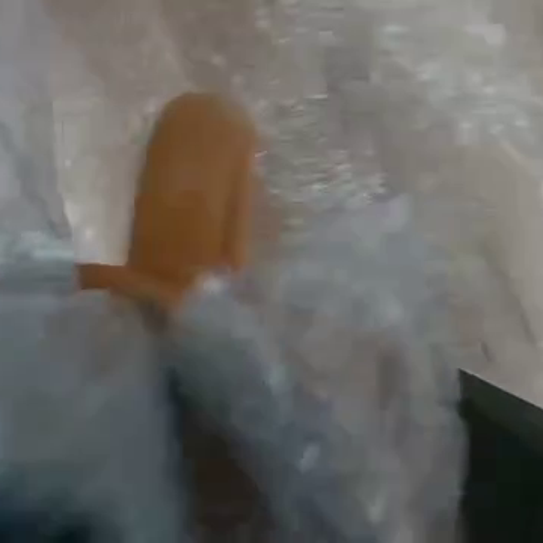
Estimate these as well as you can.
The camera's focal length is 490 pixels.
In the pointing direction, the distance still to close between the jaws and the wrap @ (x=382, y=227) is 4.9 cm.
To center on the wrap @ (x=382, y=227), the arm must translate right.
